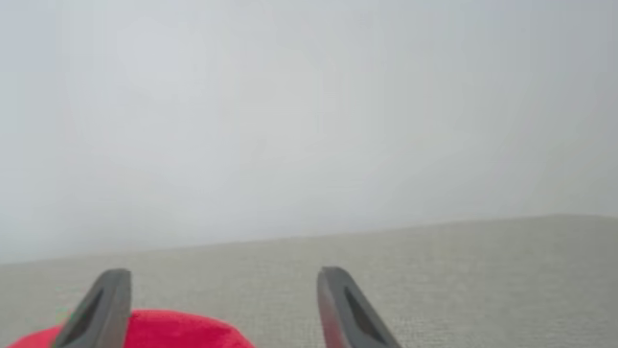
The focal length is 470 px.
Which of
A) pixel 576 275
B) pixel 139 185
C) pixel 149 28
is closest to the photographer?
pixel 576 275

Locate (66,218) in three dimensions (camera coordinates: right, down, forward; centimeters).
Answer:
(-31.8, 5.6, 58.0)

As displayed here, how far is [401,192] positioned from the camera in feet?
1.885

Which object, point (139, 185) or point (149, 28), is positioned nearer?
point (149, 28)

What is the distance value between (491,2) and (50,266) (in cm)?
49.0

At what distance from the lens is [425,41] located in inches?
20.04

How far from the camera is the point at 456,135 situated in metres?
0.549

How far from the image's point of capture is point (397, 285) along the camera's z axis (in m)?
0.357

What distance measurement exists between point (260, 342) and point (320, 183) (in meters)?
0.291

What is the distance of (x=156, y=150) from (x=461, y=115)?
1.121ft

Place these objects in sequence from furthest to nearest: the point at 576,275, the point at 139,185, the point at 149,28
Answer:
the point at 139,185 > the point at 149,28 > the point at 576,275

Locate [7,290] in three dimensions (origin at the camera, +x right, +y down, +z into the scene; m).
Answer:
(-0.266, 0.101, 0.374)

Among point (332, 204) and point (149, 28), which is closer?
point (149, 28)

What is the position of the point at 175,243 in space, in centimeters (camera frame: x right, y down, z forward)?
(-17.4, 9.0, 59.8)

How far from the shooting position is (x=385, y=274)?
1.217ft

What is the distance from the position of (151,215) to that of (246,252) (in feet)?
0.733

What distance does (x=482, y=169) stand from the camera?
563 millimetres

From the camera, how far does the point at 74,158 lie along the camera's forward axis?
1.799 feet

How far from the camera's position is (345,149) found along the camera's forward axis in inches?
21.80

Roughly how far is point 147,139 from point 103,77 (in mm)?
83

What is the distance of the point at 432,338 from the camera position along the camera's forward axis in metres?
0.301

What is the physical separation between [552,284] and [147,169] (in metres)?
0.430

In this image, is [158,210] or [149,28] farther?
[158,210]
